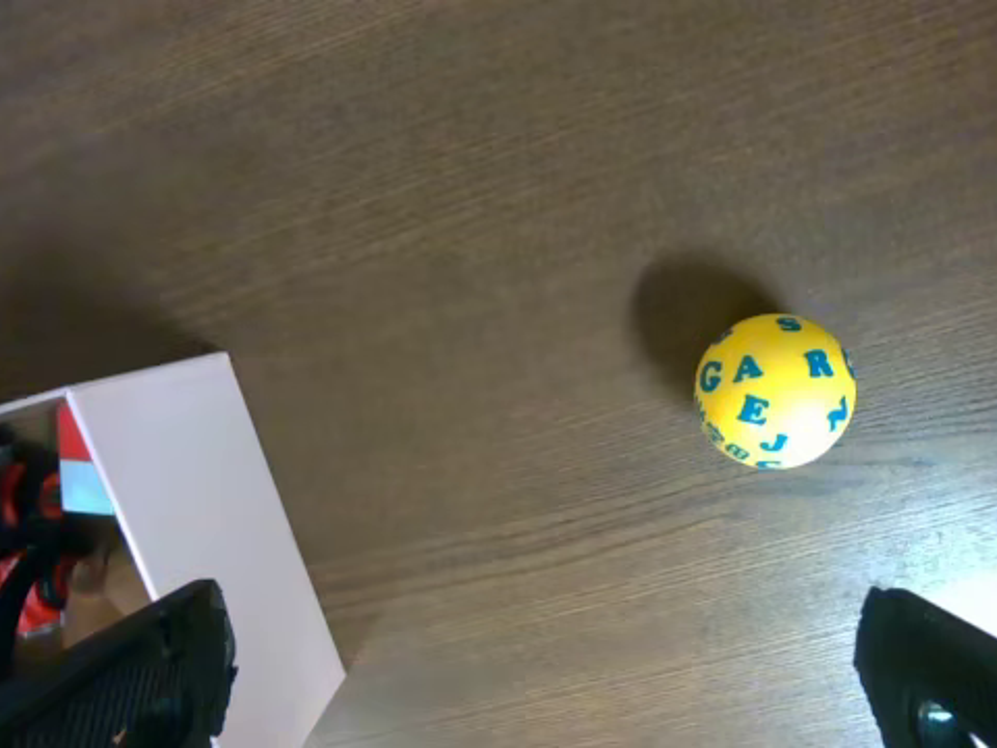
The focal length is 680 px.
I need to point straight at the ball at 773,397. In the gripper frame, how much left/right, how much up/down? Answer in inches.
Shift 3.3 in right and 1.8 in down.
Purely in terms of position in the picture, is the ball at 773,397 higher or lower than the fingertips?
In the picture, the ball at 773,397 appears higher than the fingertips.
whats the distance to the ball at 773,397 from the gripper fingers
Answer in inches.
It's 7.4 in.
